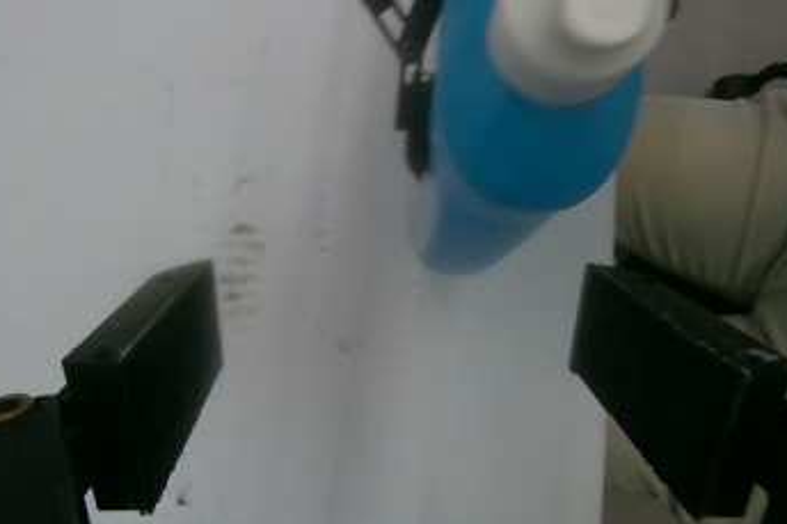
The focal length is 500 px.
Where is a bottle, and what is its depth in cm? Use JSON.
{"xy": [538, 74], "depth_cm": 10.3}
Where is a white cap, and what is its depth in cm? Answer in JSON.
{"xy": [568, 44], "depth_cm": 9.6}
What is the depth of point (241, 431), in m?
0.319
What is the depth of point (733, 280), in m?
0.458
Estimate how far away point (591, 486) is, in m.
0.293
